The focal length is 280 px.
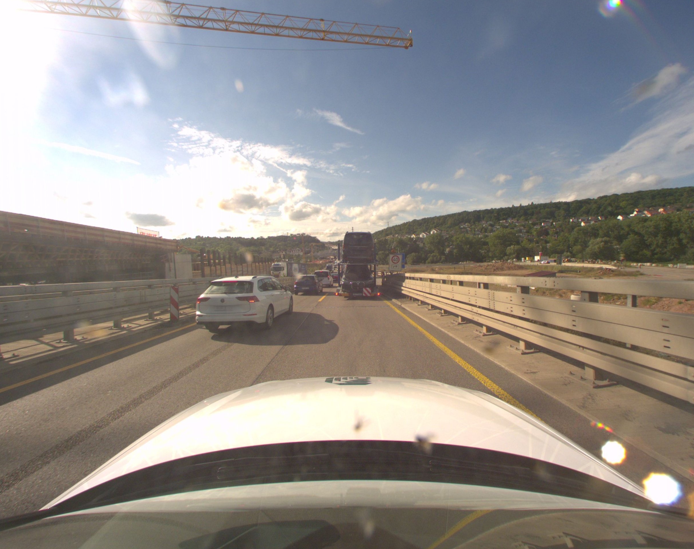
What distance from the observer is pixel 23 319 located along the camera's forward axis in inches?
206

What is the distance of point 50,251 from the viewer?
25.0 m

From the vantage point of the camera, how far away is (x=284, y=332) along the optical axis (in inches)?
280

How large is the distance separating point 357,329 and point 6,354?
273 inches

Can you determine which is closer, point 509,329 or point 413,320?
point 509,329

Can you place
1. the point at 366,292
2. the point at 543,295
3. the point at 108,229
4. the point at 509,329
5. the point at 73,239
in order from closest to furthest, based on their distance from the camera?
the point at 543,295, the point at 509,329, the point at 366,292, the point at 73,239, the point at 108,229

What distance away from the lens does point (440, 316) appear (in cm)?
869

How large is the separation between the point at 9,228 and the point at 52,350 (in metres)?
21.4

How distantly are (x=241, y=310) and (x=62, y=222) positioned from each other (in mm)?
25708

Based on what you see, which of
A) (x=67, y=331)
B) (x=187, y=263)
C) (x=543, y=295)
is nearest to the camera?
(x=543, y=295)

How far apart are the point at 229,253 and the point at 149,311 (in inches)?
1930

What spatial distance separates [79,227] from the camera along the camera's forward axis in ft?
76.2

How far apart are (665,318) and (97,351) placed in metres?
8.72

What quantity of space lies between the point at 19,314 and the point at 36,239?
76.9ft

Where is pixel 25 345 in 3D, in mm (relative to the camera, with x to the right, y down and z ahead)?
(-6870, 1496, 5910)

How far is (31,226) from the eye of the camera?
1959 centimetres

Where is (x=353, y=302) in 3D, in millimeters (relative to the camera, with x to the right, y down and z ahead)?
(316, 1392, 14369)

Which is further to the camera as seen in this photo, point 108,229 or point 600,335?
point 108,229

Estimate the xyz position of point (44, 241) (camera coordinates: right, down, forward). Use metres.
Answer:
(-23.43, -2.51, 21.28)

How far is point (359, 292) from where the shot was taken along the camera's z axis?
1665 centimetres

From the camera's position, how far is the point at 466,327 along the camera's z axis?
22.6ft

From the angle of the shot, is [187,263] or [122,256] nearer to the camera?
[122,256]

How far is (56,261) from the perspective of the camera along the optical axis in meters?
23.7
